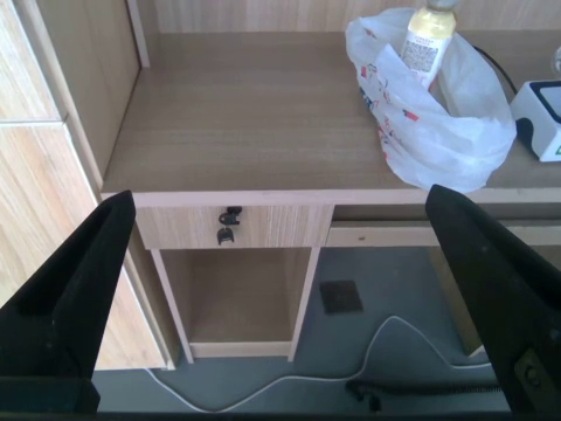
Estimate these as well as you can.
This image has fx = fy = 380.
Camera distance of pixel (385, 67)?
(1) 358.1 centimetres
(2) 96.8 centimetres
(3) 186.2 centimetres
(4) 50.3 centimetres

(4) 50.3 centimetres

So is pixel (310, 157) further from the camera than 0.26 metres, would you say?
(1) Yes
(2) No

(1) Yes

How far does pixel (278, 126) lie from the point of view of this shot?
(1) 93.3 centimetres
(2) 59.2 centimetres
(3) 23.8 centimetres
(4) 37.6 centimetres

(2) 59.2 centimetres

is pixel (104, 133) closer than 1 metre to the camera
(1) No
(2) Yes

(2) Yes

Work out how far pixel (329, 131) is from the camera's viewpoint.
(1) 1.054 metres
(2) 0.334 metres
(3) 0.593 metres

(3) 0.593 metres

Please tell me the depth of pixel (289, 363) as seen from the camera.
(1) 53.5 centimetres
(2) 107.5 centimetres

(2) 107.5 centimetres

